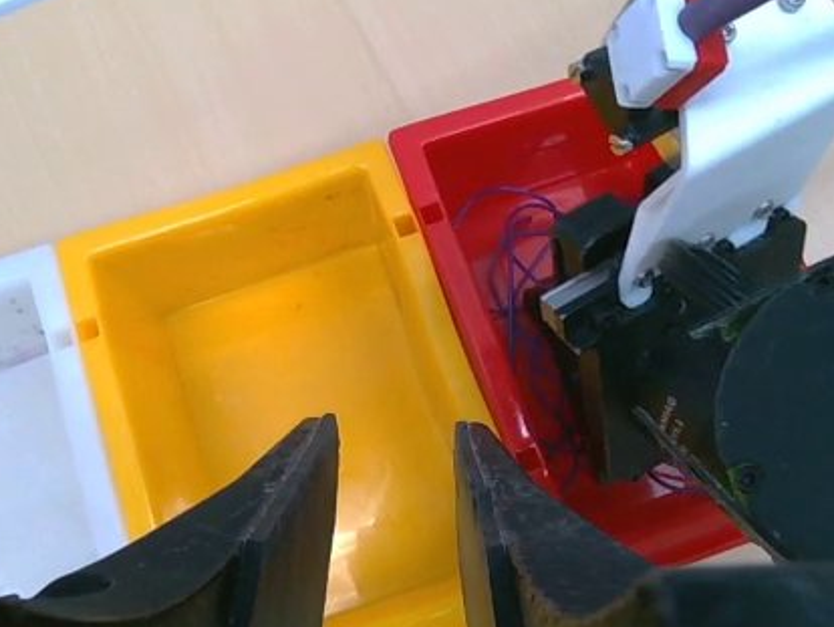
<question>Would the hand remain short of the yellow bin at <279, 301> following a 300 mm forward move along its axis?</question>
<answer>No</answer>
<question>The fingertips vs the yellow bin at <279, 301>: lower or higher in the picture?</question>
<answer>Lower</answer>
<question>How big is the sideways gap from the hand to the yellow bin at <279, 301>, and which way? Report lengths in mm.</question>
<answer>left 57</answer>
